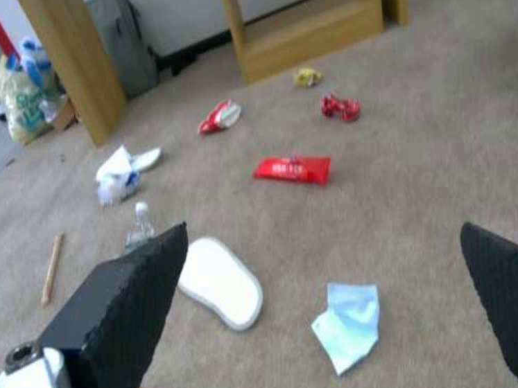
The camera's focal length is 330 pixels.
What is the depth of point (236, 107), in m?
1.192
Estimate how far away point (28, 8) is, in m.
1.199
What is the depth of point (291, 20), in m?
1.459
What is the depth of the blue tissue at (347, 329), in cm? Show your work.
Real span ≈ 10.5 cm
Edge pixels: (312, 328), (377, 330)
Apparent span = √((377 − 312)² + (330 − 328)²) = 65 px
Depth = focal length × real span ÷ apparent span = 330 × 10.5 ÷ 65 = 53.3 cm
